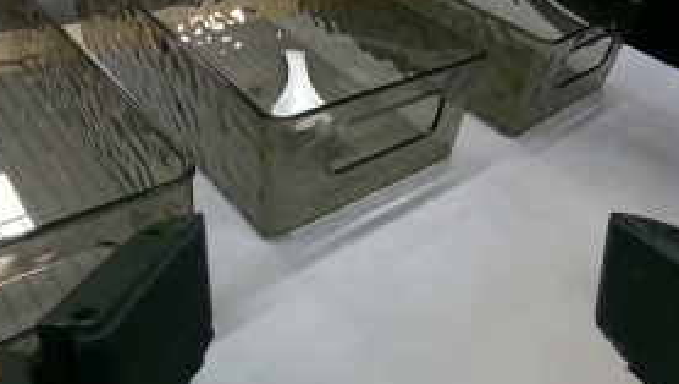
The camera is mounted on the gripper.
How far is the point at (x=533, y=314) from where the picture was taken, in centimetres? 26.4 cm.
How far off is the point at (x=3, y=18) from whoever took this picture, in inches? 14.2 in.
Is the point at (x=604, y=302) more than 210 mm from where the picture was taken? No.
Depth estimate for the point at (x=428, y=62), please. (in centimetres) 34.7 cm.
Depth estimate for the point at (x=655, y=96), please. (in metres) 0.466 m.
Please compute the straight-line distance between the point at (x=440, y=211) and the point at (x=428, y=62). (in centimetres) 10.2 cm.
